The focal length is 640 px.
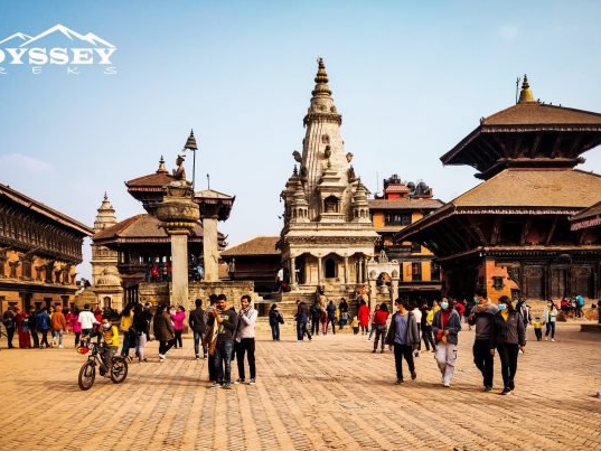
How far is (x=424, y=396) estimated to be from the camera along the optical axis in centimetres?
1080

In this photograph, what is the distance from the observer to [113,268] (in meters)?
48.9

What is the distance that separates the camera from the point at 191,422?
348 inches

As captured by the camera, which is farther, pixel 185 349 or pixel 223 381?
pixel 185 349

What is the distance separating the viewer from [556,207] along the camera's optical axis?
35697 millimetres

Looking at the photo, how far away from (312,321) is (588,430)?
21955 millimetres

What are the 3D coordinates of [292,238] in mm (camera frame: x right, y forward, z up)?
(-660, 54538, -1150)

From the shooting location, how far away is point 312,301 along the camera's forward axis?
43.3 meters

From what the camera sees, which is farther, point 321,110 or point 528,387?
point 321,110

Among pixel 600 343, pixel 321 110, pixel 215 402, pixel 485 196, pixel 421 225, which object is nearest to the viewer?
pixel 215 402

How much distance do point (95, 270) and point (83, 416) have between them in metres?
73.4

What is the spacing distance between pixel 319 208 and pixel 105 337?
44573mm

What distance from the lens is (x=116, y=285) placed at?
43243mm

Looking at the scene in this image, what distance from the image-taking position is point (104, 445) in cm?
763

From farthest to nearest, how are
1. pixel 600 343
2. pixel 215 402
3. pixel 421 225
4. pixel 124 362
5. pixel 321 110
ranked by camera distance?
pixel 321 110 > pixel 421 225 > pixel 600 343 > pixel 124 362 > pixel 215 402

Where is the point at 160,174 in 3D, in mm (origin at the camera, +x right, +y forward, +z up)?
(-14970, 68775, 5520)

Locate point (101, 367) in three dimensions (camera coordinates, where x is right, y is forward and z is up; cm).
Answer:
(-393, 1274, -281)

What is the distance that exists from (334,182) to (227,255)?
14681 mm

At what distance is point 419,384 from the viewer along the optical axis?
12.3 m

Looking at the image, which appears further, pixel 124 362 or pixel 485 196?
pixel 485 196

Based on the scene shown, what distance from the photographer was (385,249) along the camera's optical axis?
68998 mm

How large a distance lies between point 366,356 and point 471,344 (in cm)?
563

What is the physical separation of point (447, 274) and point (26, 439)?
41.4 m
